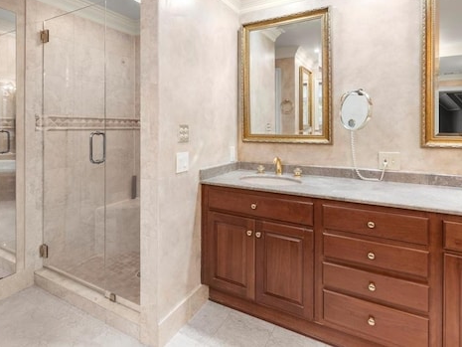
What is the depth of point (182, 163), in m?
1.92
